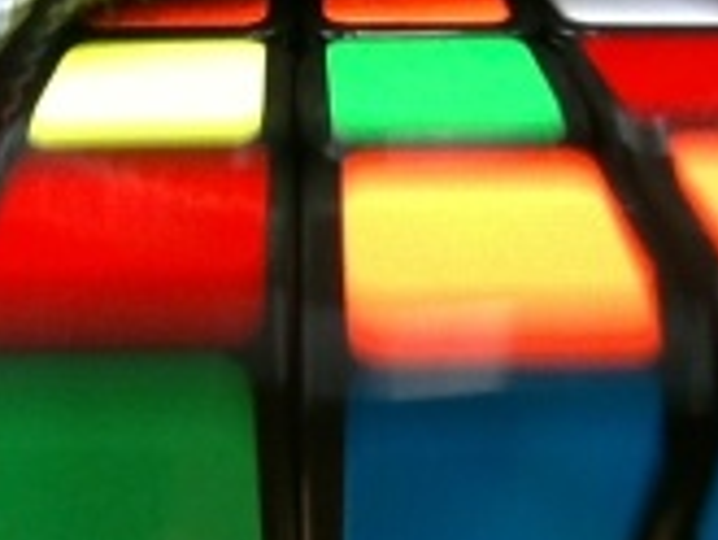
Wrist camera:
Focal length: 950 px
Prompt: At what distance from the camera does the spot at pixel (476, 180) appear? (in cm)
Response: 8 cm

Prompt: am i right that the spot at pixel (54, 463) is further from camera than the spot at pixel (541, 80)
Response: No

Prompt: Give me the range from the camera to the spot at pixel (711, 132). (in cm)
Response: 7 cm

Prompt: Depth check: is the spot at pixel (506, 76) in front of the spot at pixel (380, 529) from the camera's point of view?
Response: No

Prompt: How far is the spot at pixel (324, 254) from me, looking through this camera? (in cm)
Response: 6 cm

